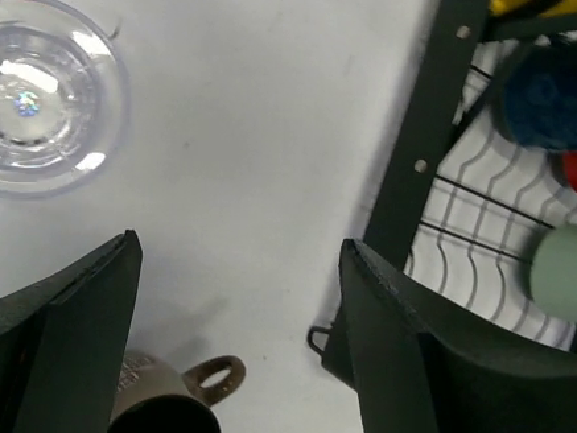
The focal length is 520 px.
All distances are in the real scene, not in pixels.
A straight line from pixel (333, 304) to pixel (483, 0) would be 23.7 centimeters long.
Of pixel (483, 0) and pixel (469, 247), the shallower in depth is pixel (483, 0).
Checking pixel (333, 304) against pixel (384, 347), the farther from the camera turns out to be pixel (333, 304).
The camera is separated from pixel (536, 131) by 41.0 centimeters.
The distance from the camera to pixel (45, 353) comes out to 8.6 centimeters.
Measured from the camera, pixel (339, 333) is 36.4 centimeters away.
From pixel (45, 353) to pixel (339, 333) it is 29.4 centimeters.
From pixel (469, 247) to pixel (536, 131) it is 10.8 centimeters.
